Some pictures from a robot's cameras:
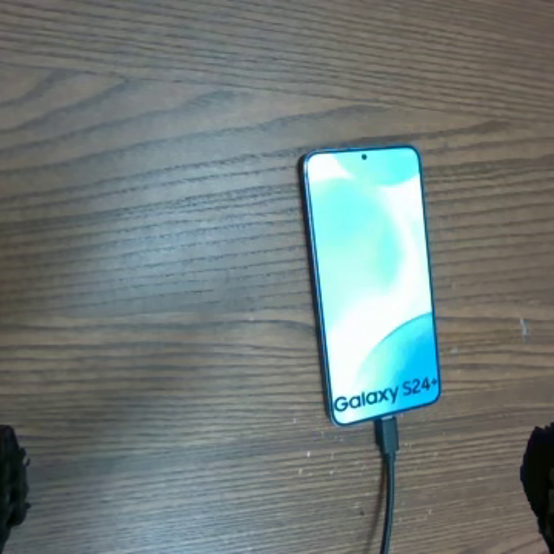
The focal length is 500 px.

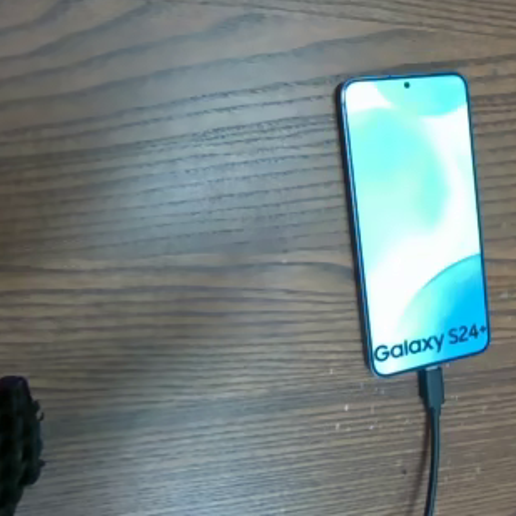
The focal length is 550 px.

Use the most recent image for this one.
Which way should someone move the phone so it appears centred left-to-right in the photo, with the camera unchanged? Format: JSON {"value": "left"}
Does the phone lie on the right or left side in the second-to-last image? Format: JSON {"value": "right"}
